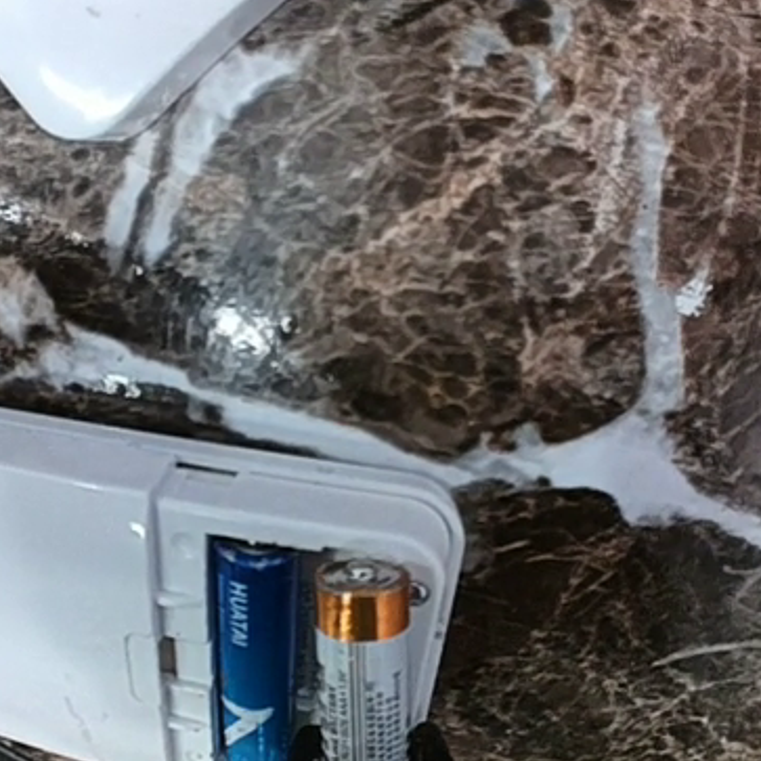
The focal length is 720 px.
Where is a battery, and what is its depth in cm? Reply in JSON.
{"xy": [254, 575], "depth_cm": 8.0}
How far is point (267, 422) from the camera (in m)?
0.09
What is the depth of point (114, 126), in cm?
7.0
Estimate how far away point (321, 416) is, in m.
0.09
